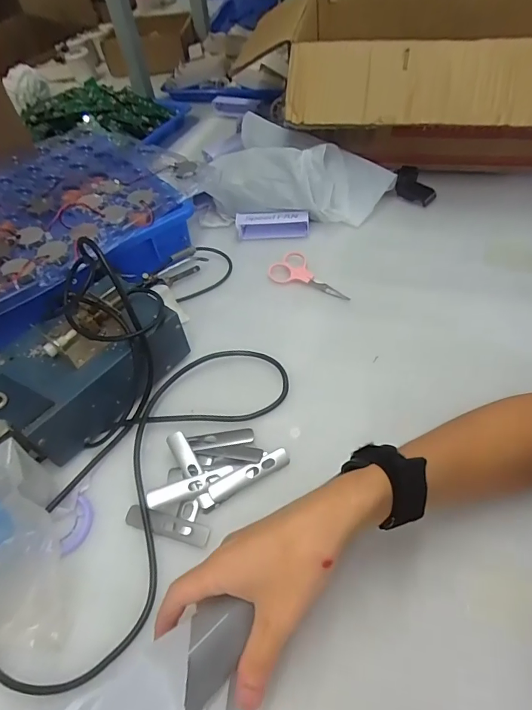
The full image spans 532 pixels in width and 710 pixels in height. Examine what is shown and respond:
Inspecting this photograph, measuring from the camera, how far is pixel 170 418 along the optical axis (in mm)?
436

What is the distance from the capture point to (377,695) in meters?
0.30

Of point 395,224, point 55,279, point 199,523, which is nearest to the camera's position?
point 199,523

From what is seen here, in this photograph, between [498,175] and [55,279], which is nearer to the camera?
[55,279]

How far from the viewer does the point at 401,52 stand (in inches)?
21.28

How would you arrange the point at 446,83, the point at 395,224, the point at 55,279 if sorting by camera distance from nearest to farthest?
the point at 55,279 < the point at 446,83 < the point at 395,224

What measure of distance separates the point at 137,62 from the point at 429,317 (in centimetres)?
78.6

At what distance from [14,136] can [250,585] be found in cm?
68.5

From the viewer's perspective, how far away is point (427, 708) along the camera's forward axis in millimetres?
293

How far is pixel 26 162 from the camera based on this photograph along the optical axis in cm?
62.6

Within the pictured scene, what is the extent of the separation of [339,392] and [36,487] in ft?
0.96

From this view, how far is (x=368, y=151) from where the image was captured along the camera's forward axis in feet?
2.18

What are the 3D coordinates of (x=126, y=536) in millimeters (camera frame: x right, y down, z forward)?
(-122, 159, 378)

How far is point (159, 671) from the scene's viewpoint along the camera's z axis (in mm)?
238

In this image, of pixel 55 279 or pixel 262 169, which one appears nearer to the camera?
pixel 55 279

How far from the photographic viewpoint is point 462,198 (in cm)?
64.3

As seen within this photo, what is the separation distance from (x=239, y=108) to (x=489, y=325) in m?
0.63

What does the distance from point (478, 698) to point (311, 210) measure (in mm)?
544

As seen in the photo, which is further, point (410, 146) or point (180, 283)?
point (410, 146)

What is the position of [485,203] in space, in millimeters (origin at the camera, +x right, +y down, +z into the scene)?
(321, -221, 637)

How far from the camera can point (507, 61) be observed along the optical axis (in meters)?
0.52

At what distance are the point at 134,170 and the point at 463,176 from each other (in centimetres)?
48.6

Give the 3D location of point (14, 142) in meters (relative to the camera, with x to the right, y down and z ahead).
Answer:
(-0.363, -0.306, 0.636)
